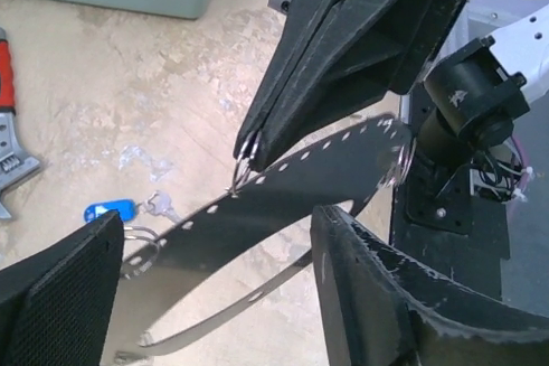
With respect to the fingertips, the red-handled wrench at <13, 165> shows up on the left side of the frame.
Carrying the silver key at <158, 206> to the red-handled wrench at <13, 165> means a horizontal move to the left in the frame.
